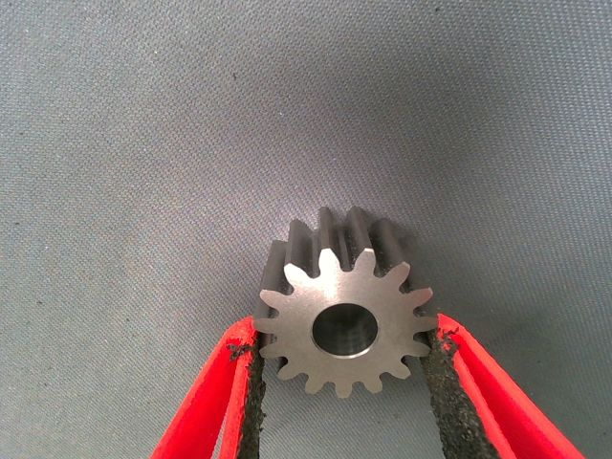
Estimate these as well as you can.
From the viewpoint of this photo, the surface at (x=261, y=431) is 5 in away.
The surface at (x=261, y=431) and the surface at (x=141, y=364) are 2 in apart.
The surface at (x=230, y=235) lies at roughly 4 in from the camera.
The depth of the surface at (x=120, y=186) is 4 in.
